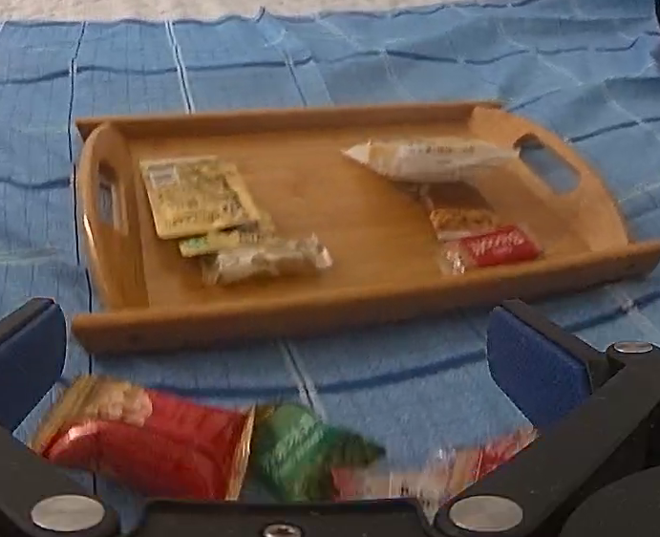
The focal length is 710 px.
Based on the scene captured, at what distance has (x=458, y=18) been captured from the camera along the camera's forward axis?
911mm

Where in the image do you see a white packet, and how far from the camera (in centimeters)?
[427, 157], 46.7 centimeters

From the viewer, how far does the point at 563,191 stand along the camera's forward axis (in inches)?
20.99

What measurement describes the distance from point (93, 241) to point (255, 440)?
15.3 centimetres

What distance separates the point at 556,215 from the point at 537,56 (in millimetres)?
370

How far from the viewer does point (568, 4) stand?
99.2cm

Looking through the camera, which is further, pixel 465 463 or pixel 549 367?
pixel 465 463

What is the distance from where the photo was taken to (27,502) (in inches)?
2.53

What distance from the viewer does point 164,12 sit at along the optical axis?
2.873 feet

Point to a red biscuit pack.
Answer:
(491,248)

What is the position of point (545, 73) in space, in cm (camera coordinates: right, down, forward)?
(24.5, -21.2, 75.6)

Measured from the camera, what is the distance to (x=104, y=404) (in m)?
0.294

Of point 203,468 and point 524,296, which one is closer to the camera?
point 203,468

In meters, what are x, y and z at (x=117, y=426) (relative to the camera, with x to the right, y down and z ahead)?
(-0.086, 0.068, 0.284)

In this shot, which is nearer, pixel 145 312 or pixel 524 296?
pixel 145 312

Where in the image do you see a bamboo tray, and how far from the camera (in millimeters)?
[363,201], 503 millimeters

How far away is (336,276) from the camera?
43.1 cm

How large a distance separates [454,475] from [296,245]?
0.614ft

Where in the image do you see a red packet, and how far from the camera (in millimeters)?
(152,440), 284 millimeters

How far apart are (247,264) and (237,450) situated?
0.134 metres

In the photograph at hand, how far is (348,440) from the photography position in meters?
0.306
